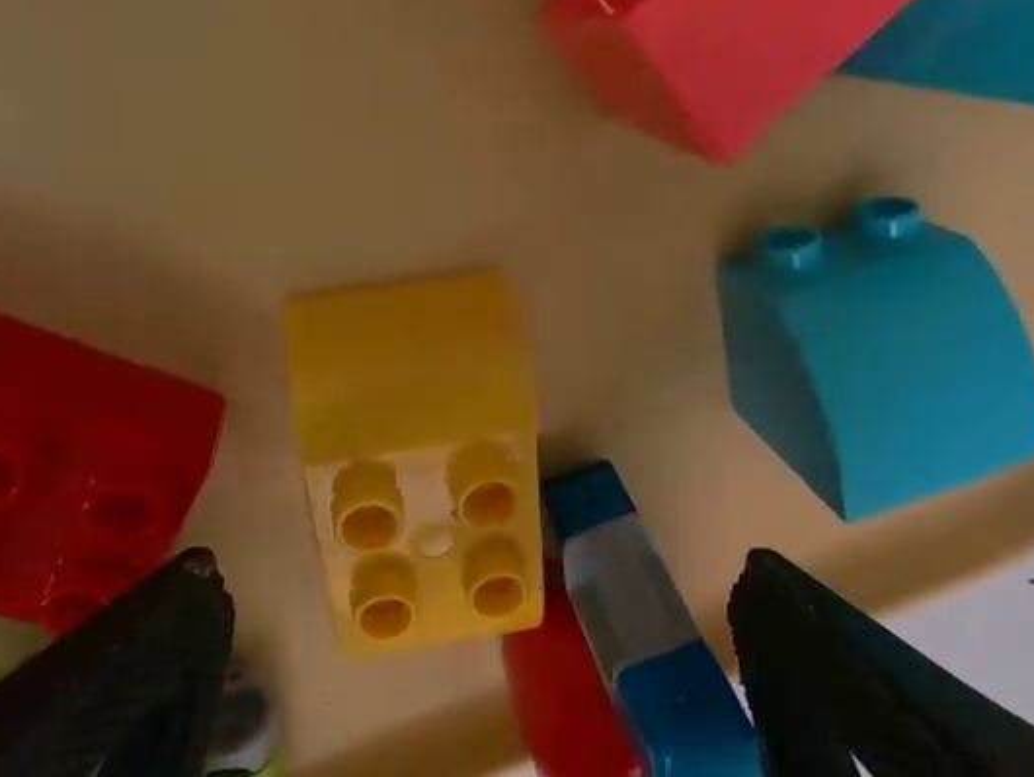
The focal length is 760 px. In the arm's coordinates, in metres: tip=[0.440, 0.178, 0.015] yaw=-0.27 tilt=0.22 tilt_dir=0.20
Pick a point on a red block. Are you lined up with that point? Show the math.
Red block: pixel (8, 446)
Going straight down, the gripper lands at: (461, 539)
Offset right in the picture: about -0.055 m
Offset up in the picture: about 0.019 m
Picture right, in the arm's axes = (cos(yaw), sin(yaw)) = (cos(-0.27), sin(-0.27)) = (0.964, -0.267)
Picture up, in the arm's axes = (-sin(yaw), cos(yaw)) = (0.267, 0.964)
Move = offset right * picture right + offset up * picture up = -0.055 * (0.964, -0.267) + 0.019 * (0.267, 0.964) = (-0.048, 0.033) m
New position = tip + move = (0.440, 0.178) + (-0.048, 0.033) = (0.392, 0.211) m
Distance to move = sqrt((-0.048)^2 + 0.033^2) = 0.058 m
Lined up (within 0.02 m)? 0.058 >= 0.02, so no
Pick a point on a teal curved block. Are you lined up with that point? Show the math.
Teal curved block: pixel (886, 358)
Going straight down, the gripper lands at: (461, 539)
Offset right in the picture: about 0.059 m
Offset up in the picture: about 0.023 m
Picture right, in the arm's axes = (cos(yaw), sin(yaw)) = (cos(-0.27), sin(-0.27)) = (0.964, -0.267)
Picture up, in the arm's axes = (-sin(yaw), cos(yaw)) = (0.267, 0.964)
Move = offset right * picture right + offset up * picture up = 0.059 * (0.964, -0.267) + 0.023 * (0.267, 0.964) = (0.063, 0.006) m
New position = tip + move = (0.440, 0.178) + (0.063, 0.006) = (0.503, 0.184) m
Distance to move = sqrt(0.063^2 + 0.006^2) = 0.063 m
Lined up (within 0.02 m)? 0.063 >= 0.02, so no
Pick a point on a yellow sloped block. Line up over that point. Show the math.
Yellow sloped block: pixel (416, 453)
Going straight down, the gripper lands at: (461, 539)
Offset right in the picture: about -0.005 m
Offset up in the picture: about 0.014 m
Picture right, in the arm's axes = (cos(yaw), sin(yaw)) = (cos(-0.27), sin(-0.27)) = (0.964, -0.267)
Picture up, in the arm's axes = (-sin(yaw), cos(yaw)) = (0.267, 0.964)
Move = offset right * picture right + offset up * picture up = -0.005 * (0.964, -0.267) + 0.014 * (0.267, 0.964) = (-0.001, 0.015) m
New position = tip + move = (0.440, 0.178) + (-0.001, 0.015) = (0.439, 0.193) m
Distance to move = sqrt((-0.001)^2 + 0.015^2) = 0.015 m
Lined up before the move (within 0.02 m)? 0.015 < 0.02, so yes
